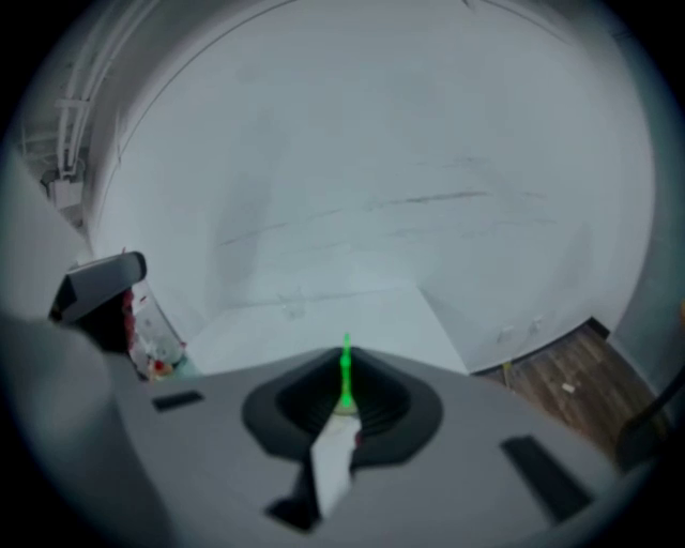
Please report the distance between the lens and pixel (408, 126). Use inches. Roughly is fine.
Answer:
Close to 15 in.
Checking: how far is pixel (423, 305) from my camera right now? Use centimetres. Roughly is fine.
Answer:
47 cm or so.
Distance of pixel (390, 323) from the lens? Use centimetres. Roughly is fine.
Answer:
Somewhere near 43 cm.
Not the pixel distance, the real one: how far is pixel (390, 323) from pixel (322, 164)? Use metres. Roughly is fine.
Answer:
It comes to 0.52 m.
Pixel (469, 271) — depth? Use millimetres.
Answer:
It's 523 mm away.
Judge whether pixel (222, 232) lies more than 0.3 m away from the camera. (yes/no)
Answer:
Yes.
